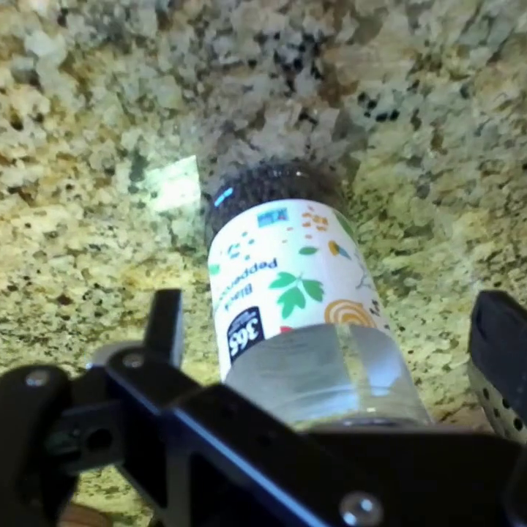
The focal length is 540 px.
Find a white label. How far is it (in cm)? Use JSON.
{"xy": [289, 275], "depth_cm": 19.6}
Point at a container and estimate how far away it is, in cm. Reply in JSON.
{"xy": [312, 361], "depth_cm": 17.2}
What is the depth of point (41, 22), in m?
0.188
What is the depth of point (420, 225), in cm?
28.3
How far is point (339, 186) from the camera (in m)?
0.257
